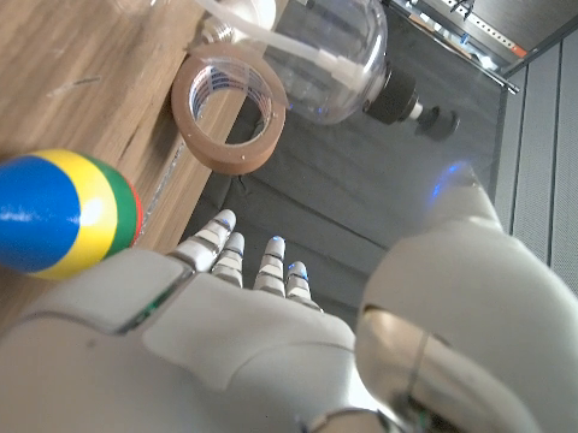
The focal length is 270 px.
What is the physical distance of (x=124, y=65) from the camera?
0.181m

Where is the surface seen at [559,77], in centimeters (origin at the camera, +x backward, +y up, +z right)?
(-170.2, 80.5, 169.7)

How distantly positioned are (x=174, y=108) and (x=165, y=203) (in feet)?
0.528

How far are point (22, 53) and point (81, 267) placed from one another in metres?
0.085

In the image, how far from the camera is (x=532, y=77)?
6.184 ft

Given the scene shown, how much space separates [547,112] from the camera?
1.679 meters

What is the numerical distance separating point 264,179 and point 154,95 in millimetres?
430

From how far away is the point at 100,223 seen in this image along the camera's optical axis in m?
0.122

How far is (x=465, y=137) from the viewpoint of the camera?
91.1cm

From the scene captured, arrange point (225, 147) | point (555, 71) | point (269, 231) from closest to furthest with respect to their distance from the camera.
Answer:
point (225, 147), point (269, 231), point (555, 71)

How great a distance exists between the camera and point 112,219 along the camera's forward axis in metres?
0.127

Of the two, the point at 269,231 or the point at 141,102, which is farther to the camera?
the point at 269,231

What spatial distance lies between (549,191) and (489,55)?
3.674ft

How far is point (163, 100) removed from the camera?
254mm

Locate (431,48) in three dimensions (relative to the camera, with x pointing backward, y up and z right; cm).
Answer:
(-97.5, 55.2, 50.8)

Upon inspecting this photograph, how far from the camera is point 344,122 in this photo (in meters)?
0.781

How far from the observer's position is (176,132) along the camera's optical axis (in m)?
0.316

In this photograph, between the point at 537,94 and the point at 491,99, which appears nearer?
the point at 491,99

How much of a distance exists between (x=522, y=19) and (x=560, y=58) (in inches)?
13.25

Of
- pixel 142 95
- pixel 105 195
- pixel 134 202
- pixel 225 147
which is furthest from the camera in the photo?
pixel 225 147

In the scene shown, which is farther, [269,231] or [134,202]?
[269,231]

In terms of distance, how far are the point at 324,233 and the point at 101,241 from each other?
0.571 meters

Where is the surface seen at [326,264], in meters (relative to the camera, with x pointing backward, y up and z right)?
(-0.648, -0.107, 0.092)
